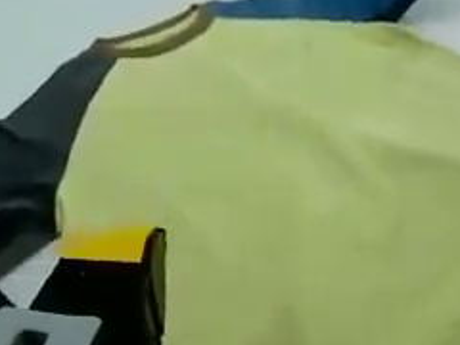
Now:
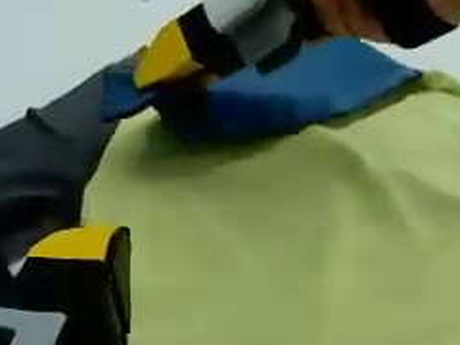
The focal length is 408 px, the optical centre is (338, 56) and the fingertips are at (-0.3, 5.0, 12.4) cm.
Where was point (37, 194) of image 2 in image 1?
[12, 207]
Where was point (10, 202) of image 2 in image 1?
out of view
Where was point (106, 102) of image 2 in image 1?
[68, 101]
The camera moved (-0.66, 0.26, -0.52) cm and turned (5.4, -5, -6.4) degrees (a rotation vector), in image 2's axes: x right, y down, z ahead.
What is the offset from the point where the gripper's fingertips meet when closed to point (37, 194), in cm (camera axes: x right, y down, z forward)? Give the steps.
Same point in image 1: (12, 207)
Lens distortion: too large to triangulate
Estimated depth: about 17.5 cm
Right of the camera: about -17.2 cm
Down from the camera: about 7.9 cm
From the fingertips = (right, down, depth) - fingertips = (-17.2, 7.9, 17.5) - (-0.3, 5.0, 12.4) = (-16.9, 2.9, 5.1) cm
Would the fingertips close on that exact spot? no
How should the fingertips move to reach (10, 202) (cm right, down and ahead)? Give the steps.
Same point in image 1: out of view, so can't triangulate
Estimated depth: about 15.9 cm
Right of the camera: about -18.2 cm
Down from the camera: about 8.1 cm
From the fingertips = (right, down, depth) - fingertips = (-18.2, 8.1, 15.9) - (-0.3, 5.0, 12.4) = (-17.9, 3.1, 3.5) cm
Would the fingertips close on that exact spot? no
